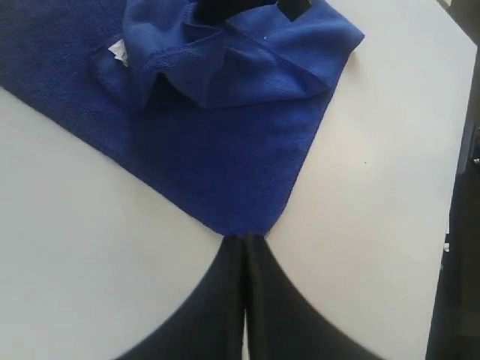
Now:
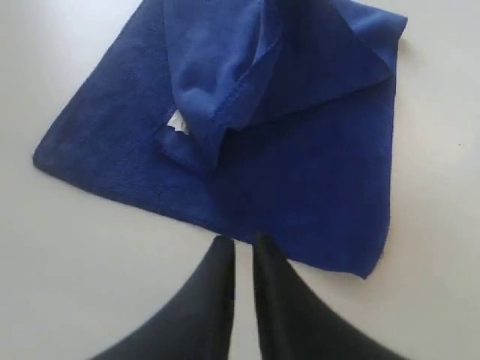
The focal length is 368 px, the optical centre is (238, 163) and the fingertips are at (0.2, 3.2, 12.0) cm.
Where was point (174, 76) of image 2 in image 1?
[129, 3]
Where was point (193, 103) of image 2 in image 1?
[139, 37]
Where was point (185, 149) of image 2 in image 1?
[119, 80]
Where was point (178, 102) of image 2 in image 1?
[125, 30]
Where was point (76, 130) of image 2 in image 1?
[8, 18]
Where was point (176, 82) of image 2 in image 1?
[130, 9]
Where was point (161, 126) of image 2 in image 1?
[102, 48]
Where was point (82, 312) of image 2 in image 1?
out of view
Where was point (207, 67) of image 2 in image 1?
[163, 10]
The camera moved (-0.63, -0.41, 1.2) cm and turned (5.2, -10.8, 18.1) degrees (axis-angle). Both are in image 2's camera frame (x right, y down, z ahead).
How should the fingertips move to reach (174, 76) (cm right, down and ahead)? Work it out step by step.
Match in image 1: (129, 3)
Lens distortion: small
With the camera's turn undone = (129, 3) rotated by (-5.2, 10.8, -18.1) degrees = (167, 75)
Parallax in x = 167 - 174 = -7 px, too small to triangulate
Depth: about 34.0 cm
Right of the camera = (x - centre x) * depth / focal length = (174 - 238) * 34.0 / 368 = -5.9 cm
Down from the camera = (y - centre y) * depth / focal length = (76 - 163) * 34.0 / 368 = -8.0 cm
From the fingertips = (right, down, depth) - fingertips = (-5.9, -8.0, 34.0) - (0.2, 3.2, 12.0) = (-6.1, -11.2, 22.0) cm
If I closed now, would that point be between the fingertips? no
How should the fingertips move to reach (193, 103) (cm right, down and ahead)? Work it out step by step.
Match in image 1: (139, 37)
Lens distortion: small
With the camera's turn undone = (139, 37) rotated by (-5.2, 10.8, -18.1) degrees = (184, 101)
Parallax in x = 184 - 193 = -9 px, too small to triangulate
Depth: about 31.4 cm
Right of the camera = (x - centre x) * depth / focal length = (193 - 238) * 31.4 / 368 = -3.8 cm
Down from the camera = (y - centre y) * depth / focal length = (103 - 163) * 31.4 / 368 = -5.1 cm
From the fingertips = (right, down, depth) - fingertips = (-3.8, -5.1, 31.4) - (0.2, 3.2, 12.0) = (-4.0, -8.3, 19.4) cm
If I closed now, would that point be between the fingertips? no
